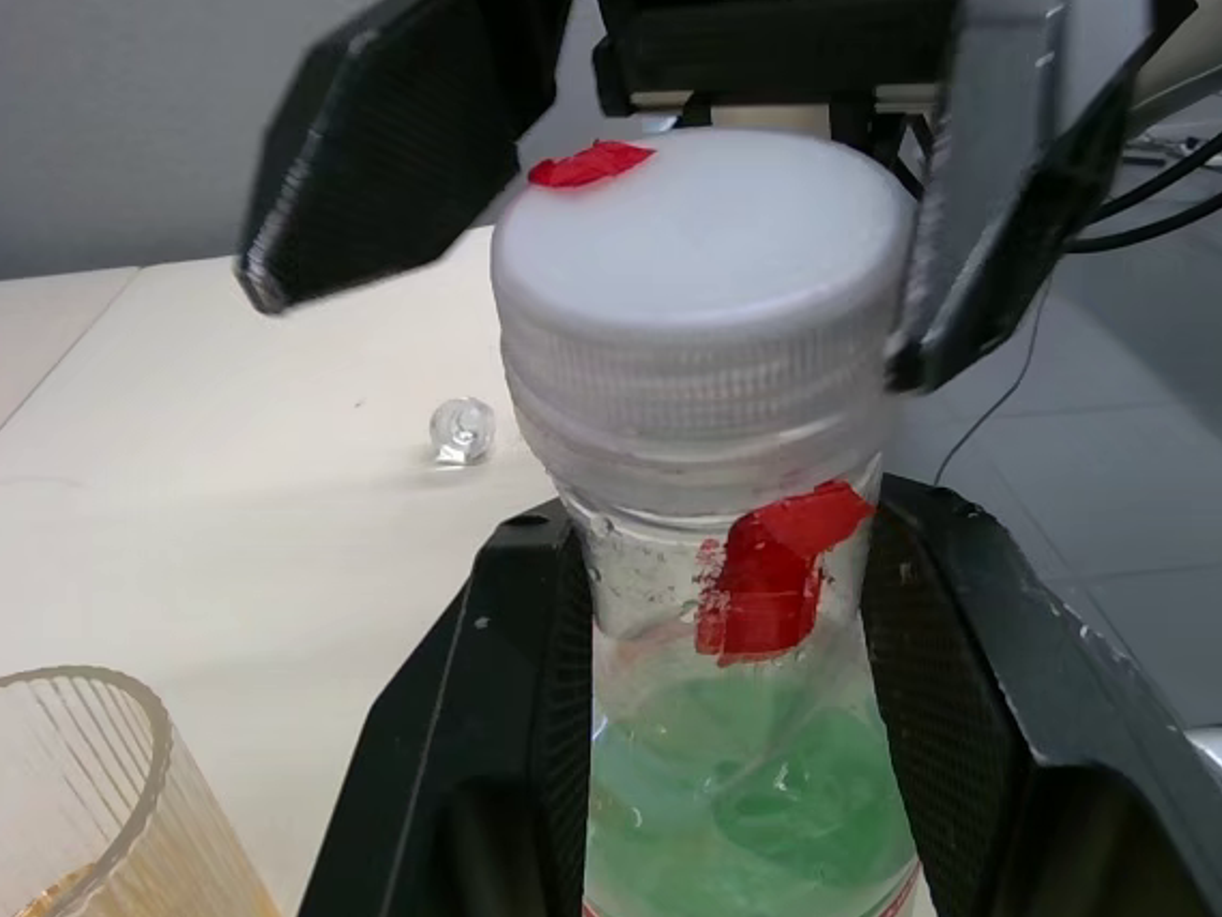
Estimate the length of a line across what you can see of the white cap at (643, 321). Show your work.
Physical size ≈ 3.2 cm
Edge pixels: (501, 321), (890, 321)
Size in the image = 890 - 501 = 389 px
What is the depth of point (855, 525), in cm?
7.6
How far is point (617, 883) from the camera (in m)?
0.104
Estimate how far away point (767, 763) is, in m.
0.095
